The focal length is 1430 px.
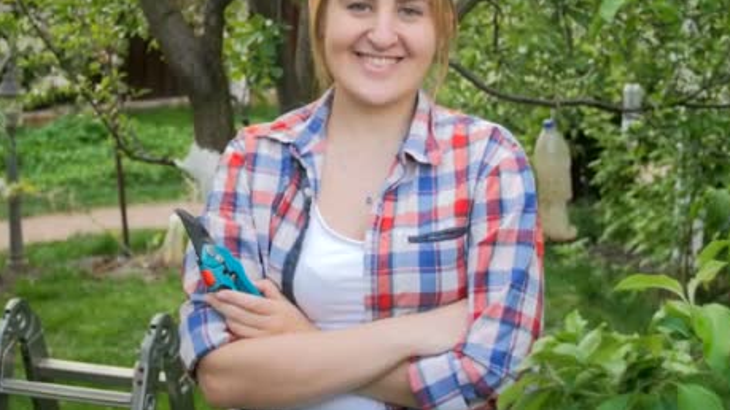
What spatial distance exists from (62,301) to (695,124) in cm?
445

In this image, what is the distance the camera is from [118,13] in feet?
18.3

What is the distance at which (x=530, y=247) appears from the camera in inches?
92.3

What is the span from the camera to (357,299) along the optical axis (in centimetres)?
235

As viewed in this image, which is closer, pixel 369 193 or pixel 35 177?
pixel 369 193

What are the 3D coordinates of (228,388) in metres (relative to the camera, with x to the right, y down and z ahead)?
(-0.23, 0.30, 2.38)

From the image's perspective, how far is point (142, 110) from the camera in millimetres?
21124

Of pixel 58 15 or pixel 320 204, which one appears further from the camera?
pixel 58 15

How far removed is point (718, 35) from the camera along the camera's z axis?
5306 mm

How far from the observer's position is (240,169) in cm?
248

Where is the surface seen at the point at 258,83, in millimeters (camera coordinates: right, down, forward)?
(-348, -398, 4679)

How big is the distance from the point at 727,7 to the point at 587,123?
455 cm

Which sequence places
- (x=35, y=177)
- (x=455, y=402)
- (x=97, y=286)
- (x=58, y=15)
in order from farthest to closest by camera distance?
(x=35, y=177)
(x=97, y=286)
(x=58, y=15)
(x=455, y=402)

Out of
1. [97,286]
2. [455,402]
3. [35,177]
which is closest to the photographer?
[455,402]

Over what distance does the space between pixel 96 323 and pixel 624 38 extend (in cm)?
392

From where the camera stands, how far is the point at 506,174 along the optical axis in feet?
7.73

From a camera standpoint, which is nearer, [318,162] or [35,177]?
[318,162]

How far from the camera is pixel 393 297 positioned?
92.5 inches

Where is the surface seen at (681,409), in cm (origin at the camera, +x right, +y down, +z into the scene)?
(36, 23, 161)

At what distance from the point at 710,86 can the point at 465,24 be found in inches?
57.0

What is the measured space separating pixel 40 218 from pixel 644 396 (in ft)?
36.5

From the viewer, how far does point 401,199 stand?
2374 mm

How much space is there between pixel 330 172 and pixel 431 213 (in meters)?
0.21
